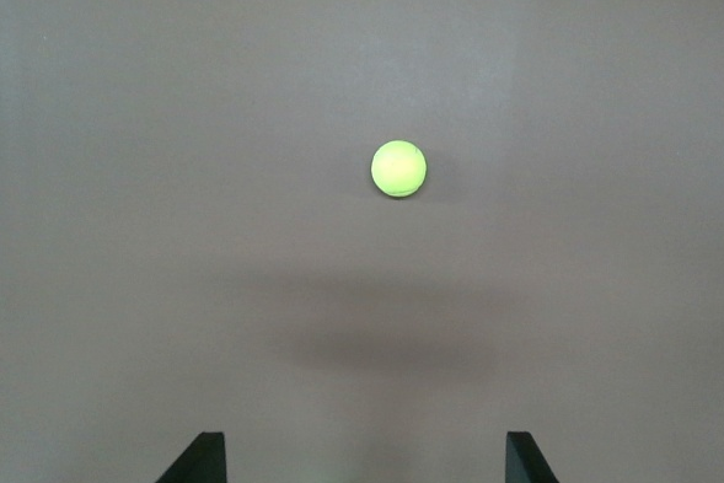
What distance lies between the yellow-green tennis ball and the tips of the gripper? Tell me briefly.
roughly 43.0 centimetres

